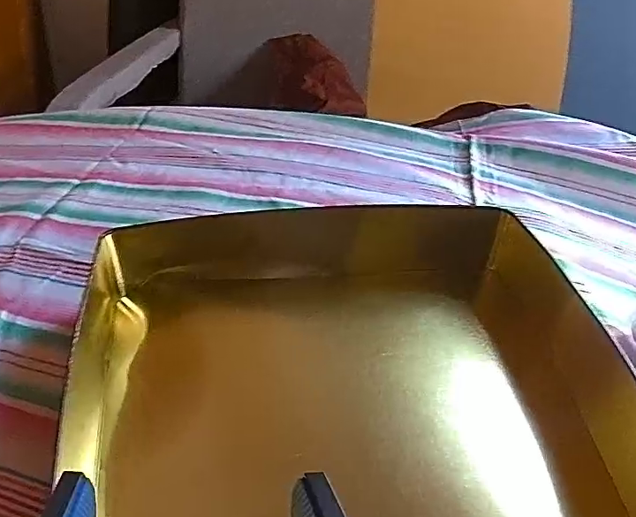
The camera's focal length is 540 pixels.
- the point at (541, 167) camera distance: 55.2cm.
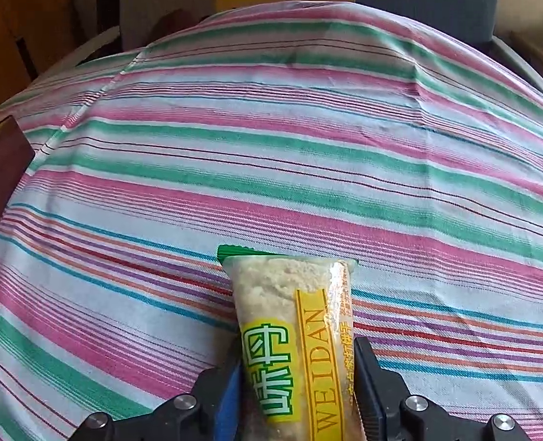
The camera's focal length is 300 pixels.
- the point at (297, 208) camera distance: 16.7cm.
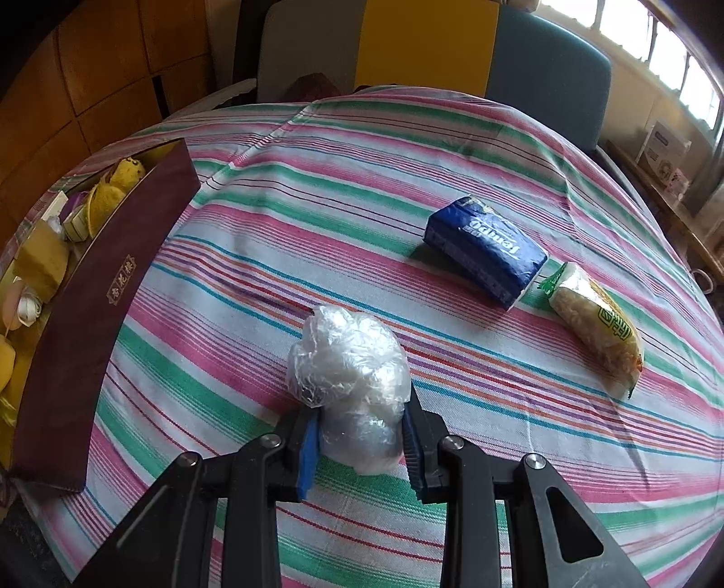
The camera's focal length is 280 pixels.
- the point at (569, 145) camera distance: 24.1cm.
